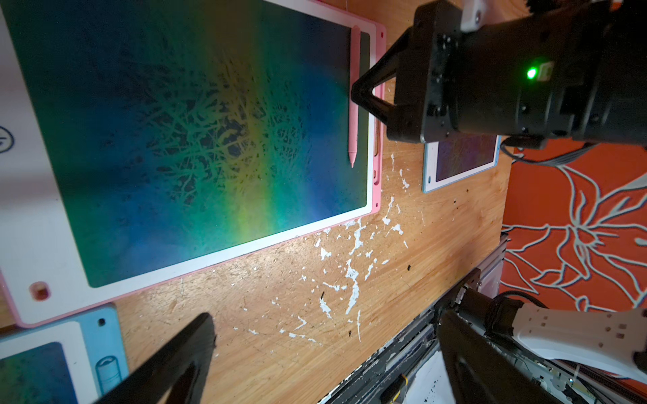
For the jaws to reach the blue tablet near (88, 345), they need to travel 0.144 metres left, 0.050 metres down and 0.022 metres forward.
